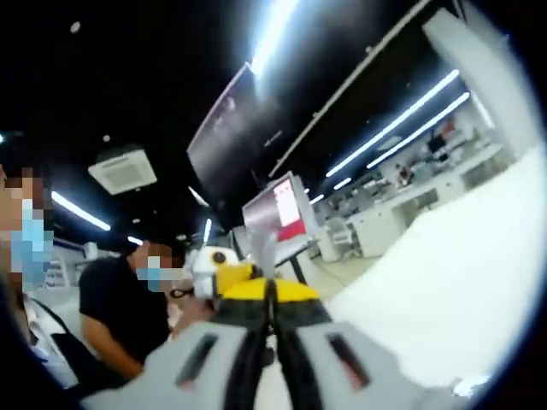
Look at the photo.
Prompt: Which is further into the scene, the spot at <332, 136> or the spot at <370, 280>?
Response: the spot at <332, 136>

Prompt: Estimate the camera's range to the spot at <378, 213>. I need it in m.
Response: 2.39 m

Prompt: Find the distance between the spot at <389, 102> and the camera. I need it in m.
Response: 2.82 m

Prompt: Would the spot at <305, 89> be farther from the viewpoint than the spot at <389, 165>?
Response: no

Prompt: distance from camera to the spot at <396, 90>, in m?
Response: 2.45 m

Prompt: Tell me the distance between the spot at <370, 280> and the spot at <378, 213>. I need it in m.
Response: 2.37 m

